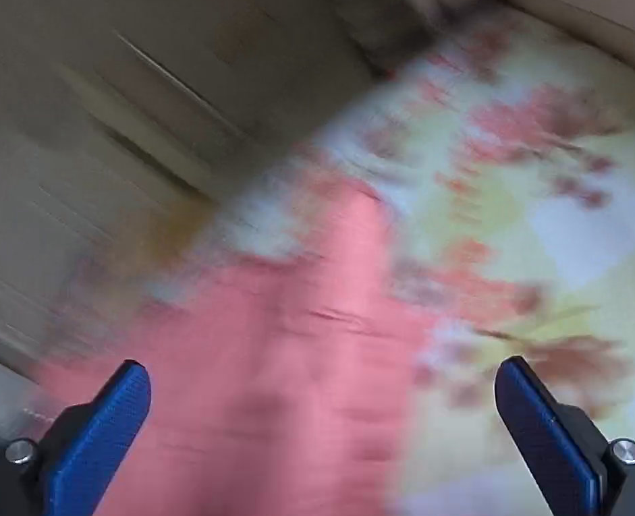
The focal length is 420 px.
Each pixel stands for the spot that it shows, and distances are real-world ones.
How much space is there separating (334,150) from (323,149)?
0.023m

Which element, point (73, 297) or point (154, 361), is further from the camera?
point (73, 297)

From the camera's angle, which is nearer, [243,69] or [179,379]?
[179,379]

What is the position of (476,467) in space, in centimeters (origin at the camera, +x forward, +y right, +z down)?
(15.8, 7.0, 9.3)

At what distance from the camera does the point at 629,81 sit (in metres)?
0.193

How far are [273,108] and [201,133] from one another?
10.17 inches

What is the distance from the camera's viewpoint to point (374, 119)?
1.265ft

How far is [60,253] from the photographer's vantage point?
1458 millimetres

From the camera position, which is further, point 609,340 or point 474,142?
point 474,142

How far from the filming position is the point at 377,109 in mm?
392

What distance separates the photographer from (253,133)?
1.112 meters

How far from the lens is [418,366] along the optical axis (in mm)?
211

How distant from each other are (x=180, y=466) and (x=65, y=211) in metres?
1.370

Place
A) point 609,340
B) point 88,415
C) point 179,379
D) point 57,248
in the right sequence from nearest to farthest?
1. point 88,415
2. point 609,340
3. point 179,379
4. point 57,248

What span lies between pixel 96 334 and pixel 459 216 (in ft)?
2.294

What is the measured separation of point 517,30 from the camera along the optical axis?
29.5cm

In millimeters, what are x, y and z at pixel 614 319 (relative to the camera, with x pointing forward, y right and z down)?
(152, 135, 29)

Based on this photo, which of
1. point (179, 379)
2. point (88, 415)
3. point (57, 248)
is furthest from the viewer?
point (57, 248)

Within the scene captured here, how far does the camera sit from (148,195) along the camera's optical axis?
132.1cm

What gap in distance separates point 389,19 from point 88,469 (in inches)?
32.55

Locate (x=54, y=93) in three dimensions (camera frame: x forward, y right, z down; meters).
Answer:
(1.036, -0.825, -0.510)

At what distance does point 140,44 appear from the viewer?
3.246ft

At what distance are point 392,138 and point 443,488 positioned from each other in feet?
0.925
